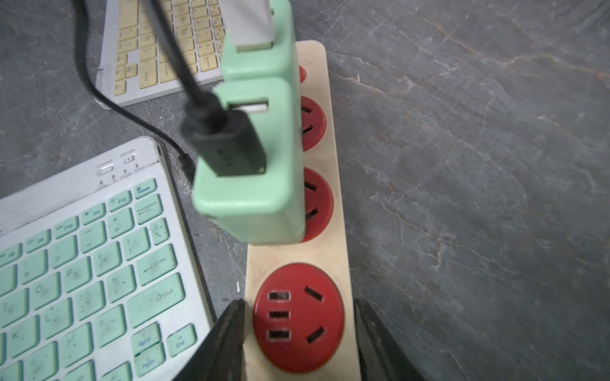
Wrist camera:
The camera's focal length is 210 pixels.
<question>Suppose the wrist-camera picture is spun 180 degrees. Of the red socket or the cream power strip, which ends up closer to the image's top? Format: JSON</question>
<answer>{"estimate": "the red socket"}</answer>
<question>A card covers exactly one half of the image, right or left. Which half must it be if the part of the green keyboard seen at (x=83, y=264) is hidden? Format: JSON</question>
<answer>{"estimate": "left"}</answer>
<question>In a y-up frame laid over the photo, is the y component of the offset vector from the red socket toward the cream power strip negative or positive? Format: JSON</question>
<answer>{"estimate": "positive"}</answer>
